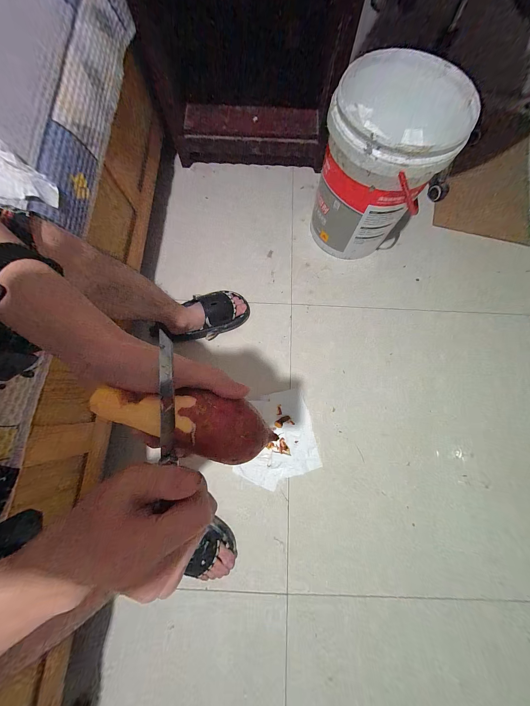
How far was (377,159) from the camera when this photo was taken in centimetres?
49.0

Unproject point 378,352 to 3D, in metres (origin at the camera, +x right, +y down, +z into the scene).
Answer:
(0.363, -0.002, 0.742)

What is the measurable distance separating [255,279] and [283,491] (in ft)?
2.183

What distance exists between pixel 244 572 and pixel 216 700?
42.5 cm

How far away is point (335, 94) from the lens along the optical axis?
1.752 ft

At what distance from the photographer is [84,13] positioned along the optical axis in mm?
491

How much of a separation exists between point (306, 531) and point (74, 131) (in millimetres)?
1069

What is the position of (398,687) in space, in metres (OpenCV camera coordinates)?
(0.351, 0.880, 0.609)

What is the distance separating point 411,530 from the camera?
64.7cm

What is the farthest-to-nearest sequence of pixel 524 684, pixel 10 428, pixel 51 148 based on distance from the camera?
pixel 524 684
pixel 51 148
pixel 10 428

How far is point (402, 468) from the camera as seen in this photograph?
2.235ft

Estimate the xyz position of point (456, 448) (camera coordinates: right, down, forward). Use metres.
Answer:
(0.575, 0.288, 0.697)

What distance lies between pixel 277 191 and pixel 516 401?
3.627 ft

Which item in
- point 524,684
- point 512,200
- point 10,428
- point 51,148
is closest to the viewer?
point 10,428

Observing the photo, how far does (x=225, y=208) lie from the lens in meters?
0.918

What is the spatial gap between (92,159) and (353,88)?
61.7cm

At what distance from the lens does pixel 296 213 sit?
2.867ft

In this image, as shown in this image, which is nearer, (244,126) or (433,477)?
(433,477)

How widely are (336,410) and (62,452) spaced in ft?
2.165

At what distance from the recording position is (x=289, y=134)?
82.6cm

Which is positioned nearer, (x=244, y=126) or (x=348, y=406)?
(x=348, y=406)

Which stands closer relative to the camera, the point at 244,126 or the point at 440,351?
the point at 440,351

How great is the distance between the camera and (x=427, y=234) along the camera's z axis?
0.854 m
